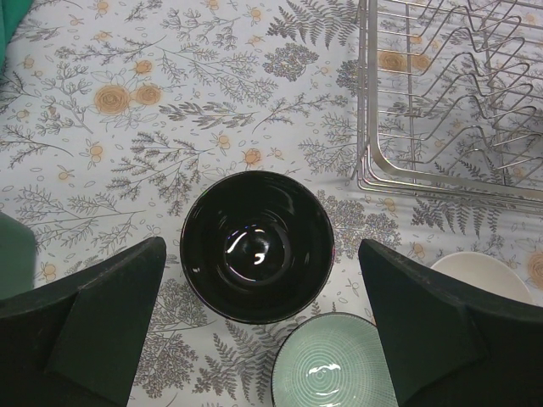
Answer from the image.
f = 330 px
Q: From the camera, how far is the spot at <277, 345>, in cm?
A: 32.3 cm
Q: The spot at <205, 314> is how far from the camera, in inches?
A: 12.8 in
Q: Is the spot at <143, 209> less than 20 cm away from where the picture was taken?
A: no
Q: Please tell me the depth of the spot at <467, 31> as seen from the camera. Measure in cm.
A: 47.3 cm
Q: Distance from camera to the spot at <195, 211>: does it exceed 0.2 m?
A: yes
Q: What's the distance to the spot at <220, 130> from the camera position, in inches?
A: 15.1 in
